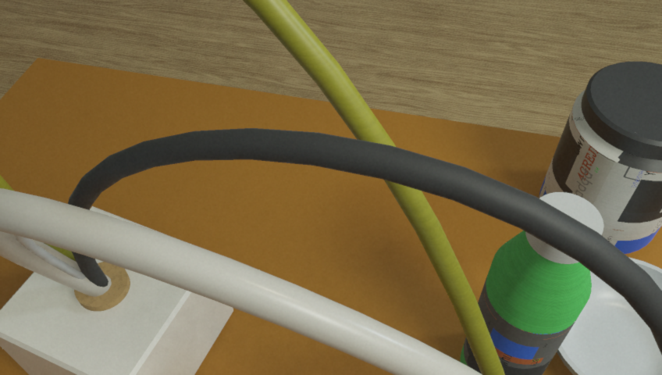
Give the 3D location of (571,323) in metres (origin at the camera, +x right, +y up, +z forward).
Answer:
(0.118, -0.067, 0.291)

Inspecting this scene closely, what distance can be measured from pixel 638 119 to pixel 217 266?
0.287 meters

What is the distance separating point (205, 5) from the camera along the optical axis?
68.51 inches

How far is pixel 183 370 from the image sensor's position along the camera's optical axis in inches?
14.03

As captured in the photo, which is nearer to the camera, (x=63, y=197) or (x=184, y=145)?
(x=184, y=145)

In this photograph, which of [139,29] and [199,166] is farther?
[139,29]

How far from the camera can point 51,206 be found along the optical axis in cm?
18.1

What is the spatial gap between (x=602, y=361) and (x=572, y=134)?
0.144 m

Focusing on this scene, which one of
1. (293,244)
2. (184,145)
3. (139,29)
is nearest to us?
(184,145)

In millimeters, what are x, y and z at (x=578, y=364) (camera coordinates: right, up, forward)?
(153, -109, 367)

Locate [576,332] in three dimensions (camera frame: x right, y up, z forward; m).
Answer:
(0.159, -0.094, 0.384)

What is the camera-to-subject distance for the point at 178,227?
450mm

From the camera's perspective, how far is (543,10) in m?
1.690

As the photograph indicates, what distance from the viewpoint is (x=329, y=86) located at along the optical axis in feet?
0.570

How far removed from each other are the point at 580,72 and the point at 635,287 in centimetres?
150.8

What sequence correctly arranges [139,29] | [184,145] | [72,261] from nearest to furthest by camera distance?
[184,145] → [72,261] → [139,29]

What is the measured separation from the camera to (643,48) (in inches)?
61.76

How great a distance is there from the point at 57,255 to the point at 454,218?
0.279m

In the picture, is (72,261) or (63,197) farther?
(63,197)

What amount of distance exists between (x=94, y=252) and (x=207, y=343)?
215 mm

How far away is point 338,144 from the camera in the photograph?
0.488 feet

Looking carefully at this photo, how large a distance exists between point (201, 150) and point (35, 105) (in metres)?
0.447

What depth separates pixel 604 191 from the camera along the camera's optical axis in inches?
14.92
